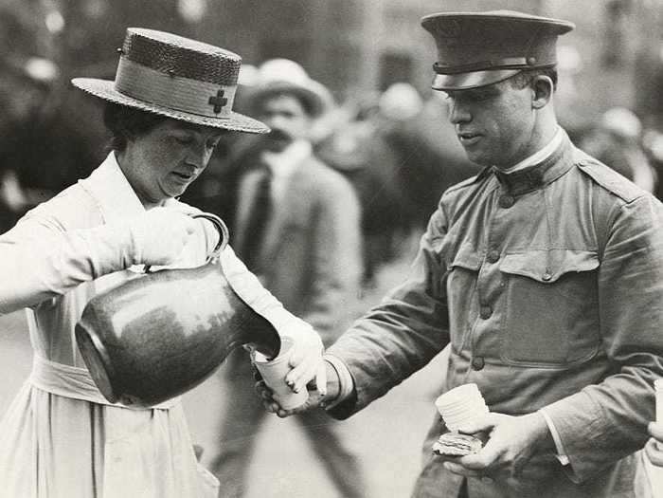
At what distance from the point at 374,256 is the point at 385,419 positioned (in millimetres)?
494

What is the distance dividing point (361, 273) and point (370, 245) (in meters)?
0.09

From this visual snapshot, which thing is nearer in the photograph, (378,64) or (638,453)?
(638,453)

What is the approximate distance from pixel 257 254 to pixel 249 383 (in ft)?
1.25

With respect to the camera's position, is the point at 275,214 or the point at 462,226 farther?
the point at 275,214

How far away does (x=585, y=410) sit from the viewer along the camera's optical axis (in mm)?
1744

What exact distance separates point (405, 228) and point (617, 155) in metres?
0.65

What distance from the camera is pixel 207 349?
5.05ft

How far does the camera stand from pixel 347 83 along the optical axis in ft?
9.52

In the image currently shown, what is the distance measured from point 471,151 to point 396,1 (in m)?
1.04

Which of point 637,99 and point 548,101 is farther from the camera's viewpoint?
point 637,99

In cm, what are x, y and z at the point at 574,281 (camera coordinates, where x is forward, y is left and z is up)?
(180, -45, -6)

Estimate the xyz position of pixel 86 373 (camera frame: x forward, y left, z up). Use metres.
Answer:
(1.59, 0.40, -0.20)

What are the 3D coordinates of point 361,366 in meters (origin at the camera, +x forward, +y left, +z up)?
(1.98, -0.06, -0.24)

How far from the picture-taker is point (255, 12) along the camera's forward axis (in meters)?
2.72

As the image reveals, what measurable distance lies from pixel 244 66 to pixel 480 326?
1276 mm

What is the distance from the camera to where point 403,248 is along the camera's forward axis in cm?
296

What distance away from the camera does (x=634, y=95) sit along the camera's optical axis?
2.81 m

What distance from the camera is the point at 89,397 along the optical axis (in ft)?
5.24

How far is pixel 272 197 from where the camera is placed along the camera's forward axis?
9.59ft

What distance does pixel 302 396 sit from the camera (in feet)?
5.81
